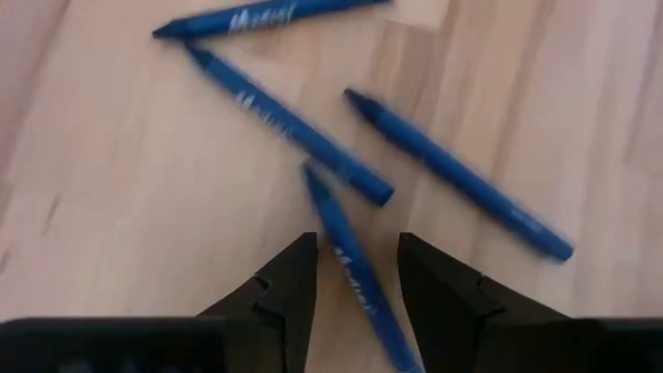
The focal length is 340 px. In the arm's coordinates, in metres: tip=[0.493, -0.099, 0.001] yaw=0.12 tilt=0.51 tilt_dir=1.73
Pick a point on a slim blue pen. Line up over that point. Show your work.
Slim blue pen: at (350, 255)
Spot straight below the gripper: (361, 245)
Error right in the image ~ -0.003 m
Error up in the image ~ -0.003 m
Image right, in the arm's axes = (cos(yaw), sin(yaw)) = (cos(0.12), sin(0.12)) = (0.993, 0.120)
Image up, in the arm's axes = (-sin(yaw), cos(yaw)) = (-0.120, 0.993)
Move = error right * image right + error up * image up = -0.003 * (0.993, 0.120) + (-0.003) * (-0.120, 0.993) = (-0.003, -0.003) m
Goal = tip + move = (0.493, -0.099) + (-0.003, -0.003) = (0.490, -0.102) m
Distance to move = sqrt((-0.003)**2 + (-0.003)**2) = 0.004 m
Lined up to begin with (within 0.02 m)? 0.004 < 0.02, so yes
